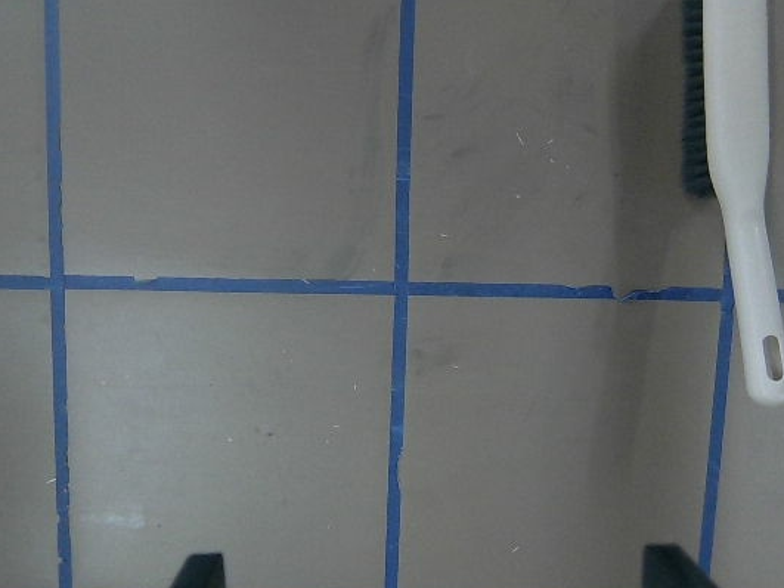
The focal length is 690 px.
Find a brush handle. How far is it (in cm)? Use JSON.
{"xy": [767, 368], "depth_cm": 41.6}
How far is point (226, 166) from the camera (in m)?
0.476
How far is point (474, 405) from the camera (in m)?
0.500
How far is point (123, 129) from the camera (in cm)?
47.2
